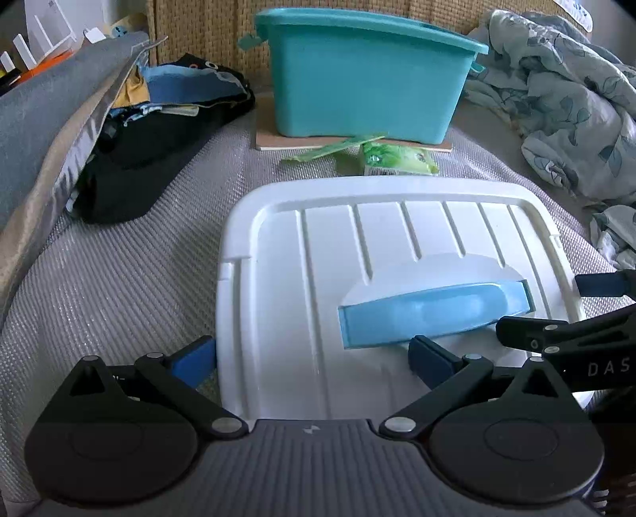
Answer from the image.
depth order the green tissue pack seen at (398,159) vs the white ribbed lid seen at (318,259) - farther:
the green tissue pack
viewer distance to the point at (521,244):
175 millimeters
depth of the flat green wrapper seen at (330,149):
281 millimeters
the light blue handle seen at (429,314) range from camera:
151 millimeters
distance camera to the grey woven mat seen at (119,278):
194 millimeters
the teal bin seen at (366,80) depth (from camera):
268 millimeters
